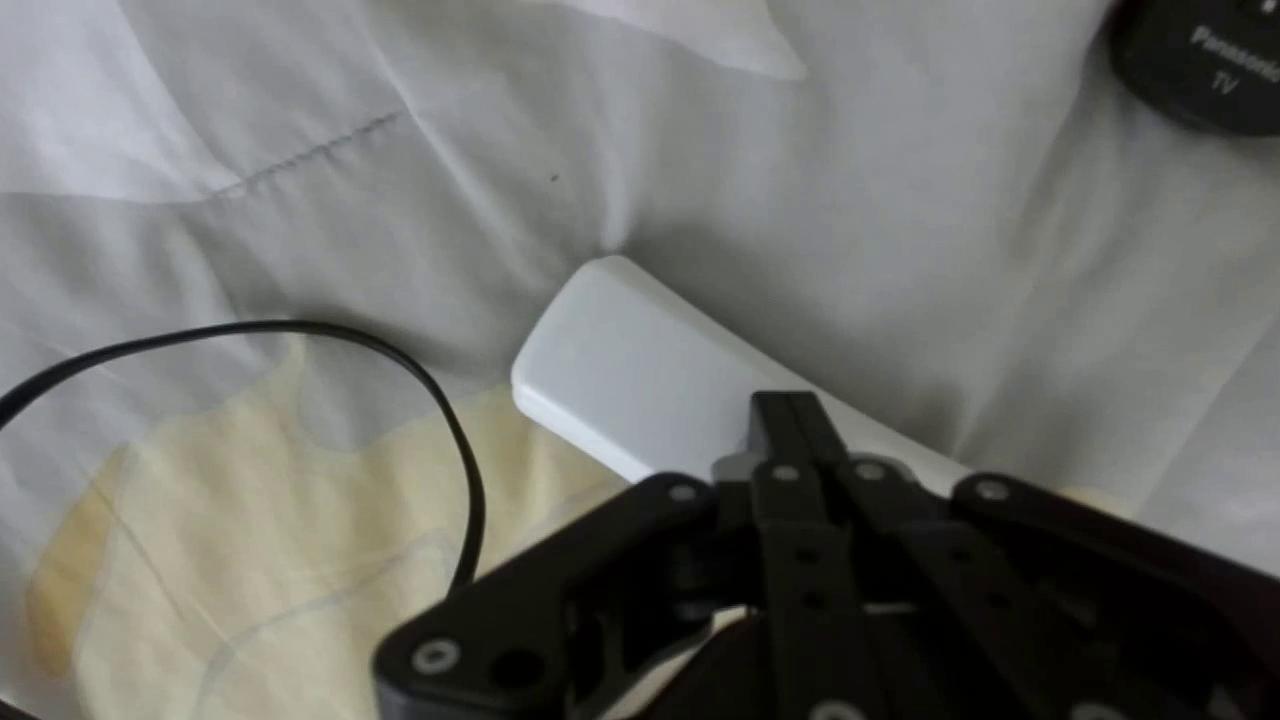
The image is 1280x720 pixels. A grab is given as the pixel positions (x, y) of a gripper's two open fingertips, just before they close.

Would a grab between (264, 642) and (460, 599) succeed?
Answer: No

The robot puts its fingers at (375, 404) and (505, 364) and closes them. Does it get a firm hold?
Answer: No

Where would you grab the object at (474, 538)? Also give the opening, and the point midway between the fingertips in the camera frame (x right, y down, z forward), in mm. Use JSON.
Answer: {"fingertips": [[379, 510], [572, 507]], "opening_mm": 51, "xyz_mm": [-45, 39, 195]}

